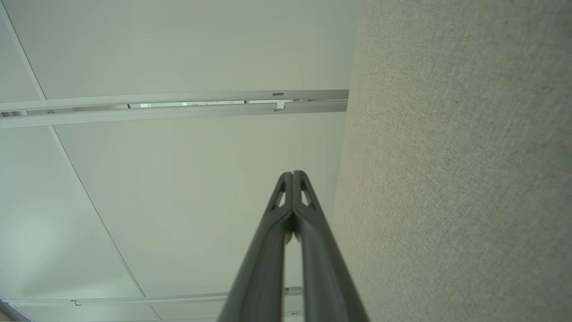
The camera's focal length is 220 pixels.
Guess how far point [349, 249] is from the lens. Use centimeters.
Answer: about 37.6 centimeters
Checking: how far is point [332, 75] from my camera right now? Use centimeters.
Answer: about 65.0 centimeters
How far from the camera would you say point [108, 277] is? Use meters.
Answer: about 0.949 meters
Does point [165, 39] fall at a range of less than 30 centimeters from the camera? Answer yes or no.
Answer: no
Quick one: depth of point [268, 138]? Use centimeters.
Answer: about 71.7 centimeters
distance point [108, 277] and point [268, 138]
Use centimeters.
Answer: about 97.6 centimeters
